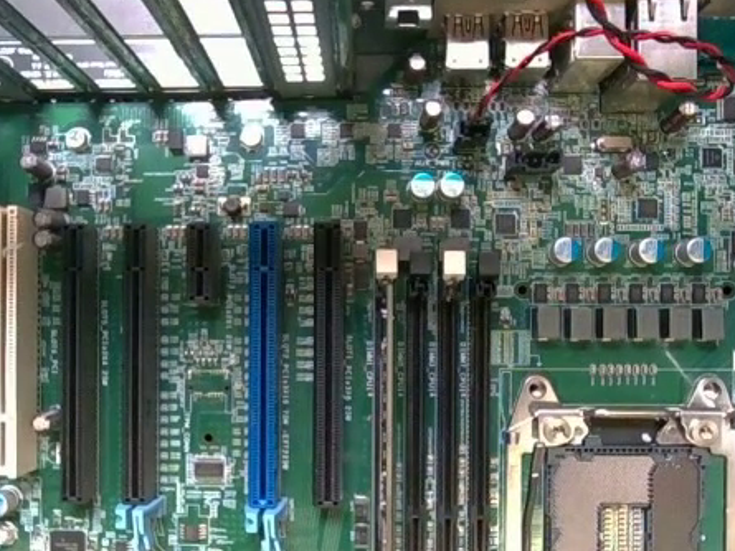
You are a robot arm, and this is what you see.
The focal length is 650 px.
From where this photo was taken, how far away is the open CPU socket at x=625, y=527? Tell me briefly.

Roughly 207 millimetres.

Is the spot at pixel x=185, y=113 at less than 100 millimetres from the camera?

no

What distance is the spot at pixel x=417, y=480 from the camera at? Tell me briefly.

207 millimetres from the camera.

Estimate how far from the lens the spot at pixel x=422, y=452 is. Tell me briefly.

It's 208 millimetres away.

